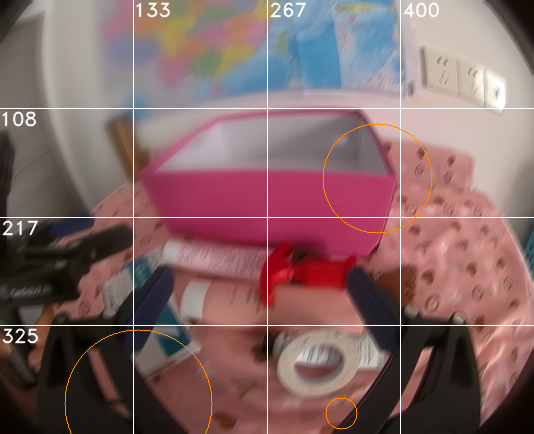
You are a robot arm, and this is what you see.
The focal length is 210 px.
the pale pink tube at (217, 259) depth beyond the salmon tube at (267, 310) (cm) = 5.7
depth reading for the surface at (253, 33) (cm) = 30.0
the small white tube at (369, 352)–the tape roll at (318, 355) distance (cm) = 4.5
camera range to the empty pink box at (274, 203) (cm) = 19.3
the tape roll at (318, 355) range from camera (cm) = 12.1
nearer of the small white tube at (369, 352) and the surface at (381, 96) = small white tube at (369, 352)
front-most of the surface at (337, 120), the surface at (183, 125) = surface at (337, 120)
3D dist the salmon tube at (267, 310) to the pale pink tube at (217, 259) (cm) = 8.2
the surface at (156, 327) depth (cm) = 13.0
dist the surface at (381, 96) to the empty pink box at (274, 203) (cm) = 32.1
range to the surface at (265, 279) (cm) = 16.8
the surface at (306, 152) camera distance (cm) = 39.4
